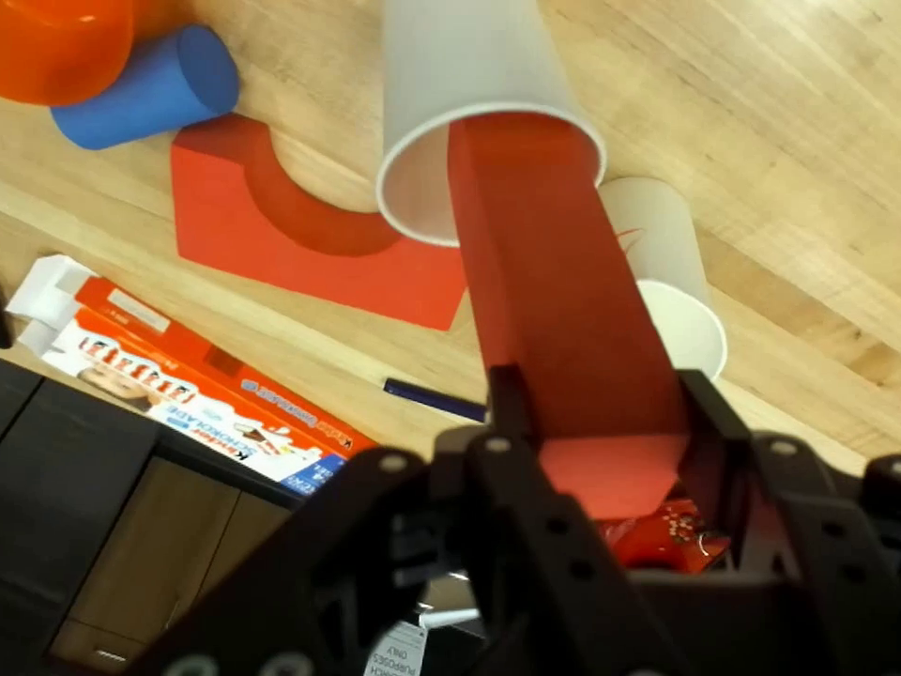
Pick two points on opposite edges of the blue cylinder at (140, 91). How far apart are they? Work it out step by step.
Physical size ≈ 8.2 cm
Endpoints: (55, 120), (234, 61)
Size in pixels = √((234 - 55)² + (120 - 61)²) = 188 px
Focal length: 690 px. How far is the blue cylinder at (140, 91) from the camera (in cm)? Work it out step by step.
Depth = focal length · physical size / size in pixels = 690 · 8.2 / 188 = 30.1 cm
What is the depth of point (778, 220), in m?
0.338
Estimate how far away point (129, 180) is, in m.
0.379
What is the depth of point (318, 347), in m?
0.466
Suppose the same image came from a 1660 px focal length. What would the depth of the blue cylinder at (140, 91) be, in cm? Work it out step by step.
Depth = focal length · physical size / size in pixels = 1660 · 8.2 / 188 = 72.4 cm
